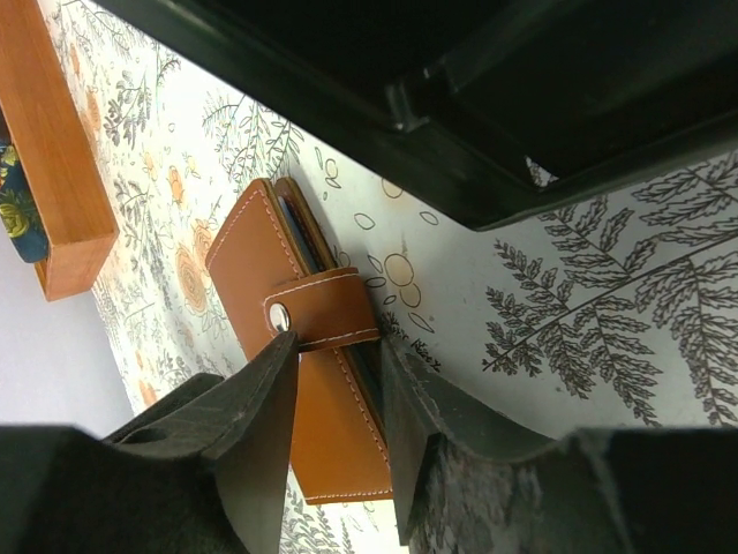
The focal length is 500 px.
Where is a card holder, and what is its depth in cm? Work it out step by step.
Pixel: (275, 271)
Edges: (247, 188), (381, 499)
Size in the image = √((381 − 247)² + (499 − 188)²) = 339 px
Actual size ≈ 10.7 cm
Distance = focal length × actual size ÷ size in the image = 500 × 10.7 ÷ 339 = 15.8 cm
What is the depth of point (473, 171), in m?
0.060
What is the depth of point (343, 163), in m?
0.145
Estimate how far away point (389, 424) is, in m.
0.127
